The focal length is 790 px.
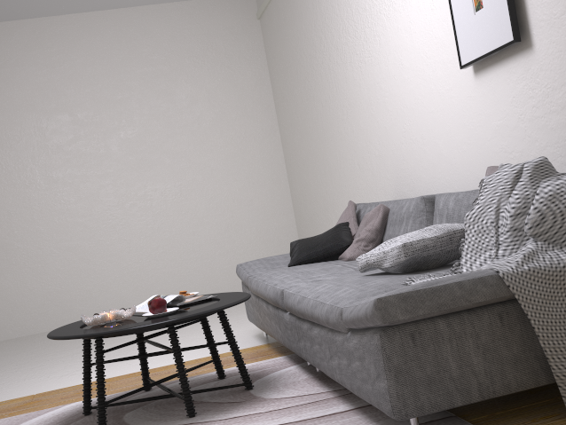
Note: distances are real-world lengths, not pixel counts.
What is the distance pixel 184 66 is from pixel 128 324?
5.50m

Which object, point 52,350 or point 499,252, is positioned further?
point 52,350

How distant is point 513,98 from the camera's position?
11.9 ft

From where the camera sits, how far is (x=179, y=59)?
28.0 feet

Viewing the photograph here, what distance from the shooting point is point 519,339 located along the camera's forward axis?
248 centimetres

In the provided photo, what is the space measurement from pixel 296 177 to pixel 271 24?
1.60 meters

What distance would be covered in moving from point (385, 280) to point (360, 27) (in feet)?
9.53

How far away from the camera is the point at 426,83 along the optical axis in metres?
4.57

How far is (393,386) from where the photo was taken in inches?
94.3

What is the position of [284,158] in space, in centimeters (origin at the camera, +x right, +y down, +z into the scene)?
(2, -60, 871)

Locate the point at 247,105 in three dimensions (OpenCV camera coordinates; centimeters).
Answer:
(-38, -118, 865)

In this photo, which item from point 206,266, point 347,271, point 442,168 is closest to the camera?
point 347,271

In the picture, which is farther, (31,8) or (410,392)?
(31,8)

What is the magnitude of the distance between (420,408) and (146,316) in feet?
5.01

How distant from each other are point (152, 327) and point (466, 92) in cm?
202

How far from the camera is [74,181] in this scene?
8267mm

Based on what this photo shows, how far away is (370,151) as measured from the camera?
5775mm

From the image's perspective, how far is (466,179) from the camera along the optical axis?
4268 millimetres

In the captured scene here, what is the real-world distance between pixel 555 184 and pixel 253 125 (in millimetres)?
6169

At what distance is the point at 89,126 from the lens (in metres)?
8.31

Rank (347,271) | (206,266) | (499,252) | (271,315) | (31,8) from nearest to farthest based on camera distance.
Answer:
(499,252) → (347,271) → (271,315) → (31,8) → (206,266)

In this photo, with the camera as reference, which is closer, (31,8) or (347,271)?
(347,271)

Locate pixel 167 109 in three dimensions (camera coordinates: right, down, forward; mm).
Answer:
(-1240, -1102, 8480)
